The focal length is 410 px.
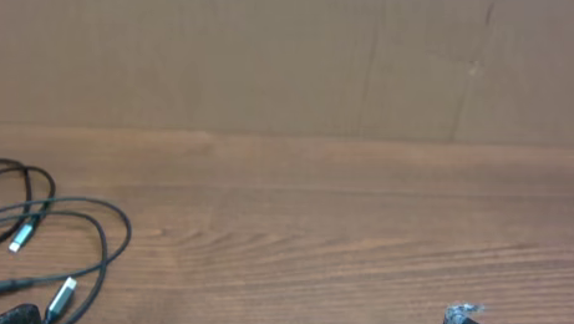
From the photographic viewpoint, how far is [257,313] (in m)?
0.31

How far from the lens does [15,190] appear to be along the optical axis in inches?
16.72

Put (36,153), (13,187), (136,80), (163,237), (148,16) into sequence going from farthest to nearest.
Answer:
(136,80) → (148,16) → (36,153) → (13,187) → (163,237)

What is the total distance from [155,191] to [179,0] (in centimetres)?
26.2

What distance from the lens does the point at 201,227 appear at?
0.40m

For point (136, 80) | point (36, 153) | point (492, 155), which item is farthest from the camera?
point (492, 155)

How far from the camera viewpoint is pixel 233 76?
58.5 centimetres

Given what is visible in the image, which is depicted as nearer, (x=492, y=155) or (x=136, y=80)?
(x=136, y=80)

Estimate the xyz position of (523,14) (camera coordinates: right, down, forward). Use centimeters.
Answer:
(31.3, -19.6, 58.3)

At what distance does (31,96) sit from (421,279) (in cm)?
58.0

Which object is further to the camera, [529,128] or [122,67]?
[529,128]

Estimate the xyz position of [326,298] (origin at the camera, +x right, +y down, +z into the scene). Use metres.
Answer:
(0.032, 0.111, 0.328)

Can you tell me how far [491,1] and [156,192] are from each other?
498mm

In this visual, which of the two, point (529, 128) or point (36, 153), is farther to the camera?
point (529, 128)

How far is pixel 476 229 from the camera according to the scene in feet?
1.45

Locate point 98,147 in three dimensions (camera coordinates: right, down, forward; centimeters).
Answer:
(-26.0, -2.0, 53.7)

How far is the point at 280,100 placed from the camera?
0.61 m

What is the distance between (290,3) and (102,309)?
43.8 cm

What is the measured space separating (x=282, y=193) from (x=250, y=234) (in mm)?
89

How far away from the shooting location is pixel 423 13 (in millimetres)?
570

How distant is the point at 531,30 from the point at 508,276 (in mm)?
377

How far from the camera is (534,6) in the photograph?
1.901 ft

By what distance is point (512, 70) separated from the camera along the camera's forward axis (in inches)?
24.23
